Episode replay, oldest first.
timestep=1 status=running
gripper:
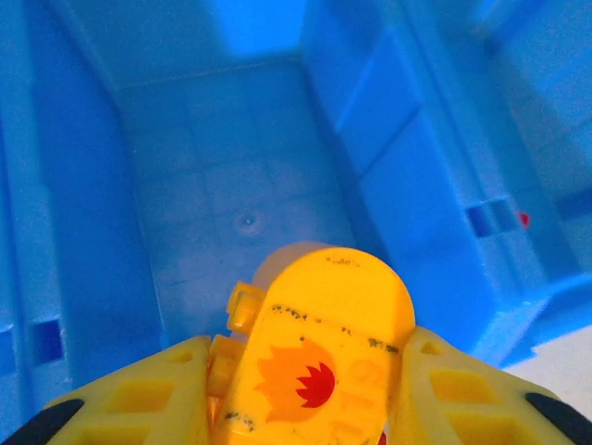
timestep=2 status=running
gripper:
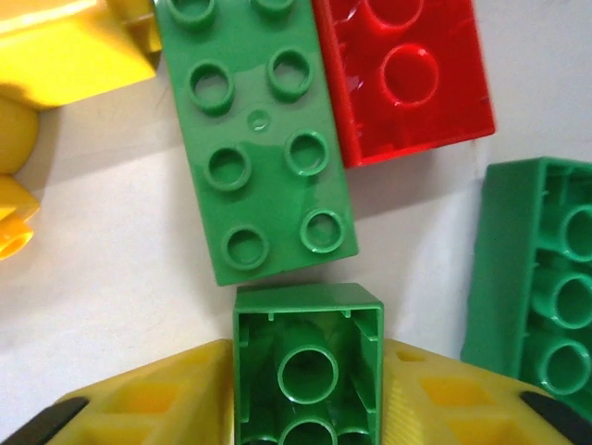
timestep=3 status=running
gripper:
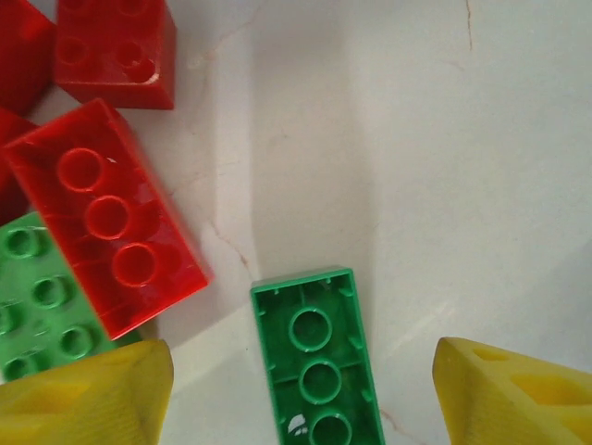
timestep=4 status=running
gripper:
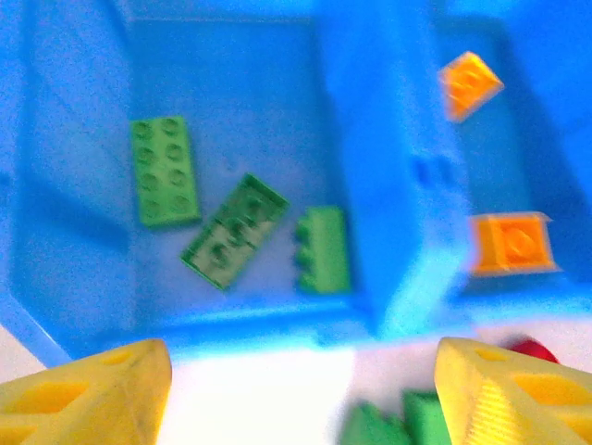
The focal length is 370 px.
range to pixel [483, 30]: 283 mm
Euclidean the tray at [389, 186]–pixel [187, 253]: 117 mm
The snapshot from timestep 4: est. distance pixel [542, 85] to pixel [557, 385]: 251 mm
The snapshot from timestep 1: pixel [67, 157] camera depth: 133 mm
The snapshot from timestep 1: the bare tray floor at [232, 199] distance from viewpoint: 225 mm
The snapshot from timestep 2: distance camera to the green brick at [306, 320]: 84 mm
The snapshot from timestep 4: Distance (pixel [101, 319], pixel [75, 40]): 131 mm
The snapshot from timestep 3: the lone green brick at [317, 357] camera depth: 112 mm
